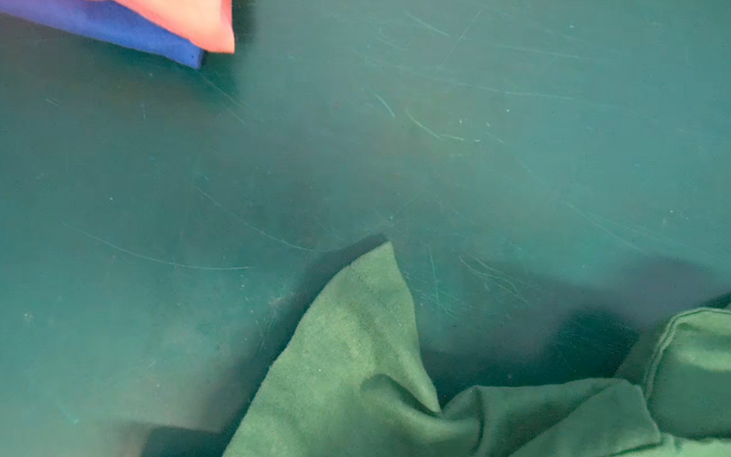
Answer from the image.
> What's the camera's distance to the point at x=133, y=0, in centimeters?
It's roughly 14.5 centimeters from the lens.
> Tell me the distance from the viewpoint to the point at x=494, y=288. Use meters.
It's 0.208 meters away.
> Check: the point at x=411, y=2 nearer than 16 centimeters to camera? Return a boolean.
False
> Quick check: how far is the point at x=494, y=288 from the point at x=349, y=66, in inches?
roughly 5.1 inches
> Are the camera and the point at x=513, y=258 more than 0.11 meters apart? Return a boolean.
True
